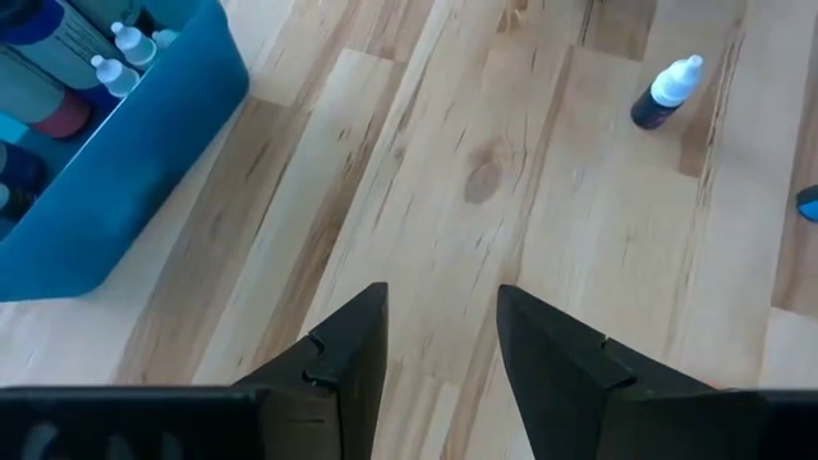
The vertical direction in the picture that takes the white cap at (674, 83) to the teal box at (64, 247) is down.
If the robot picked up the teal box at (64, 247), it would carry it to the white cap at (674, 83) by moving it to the right in the frame.
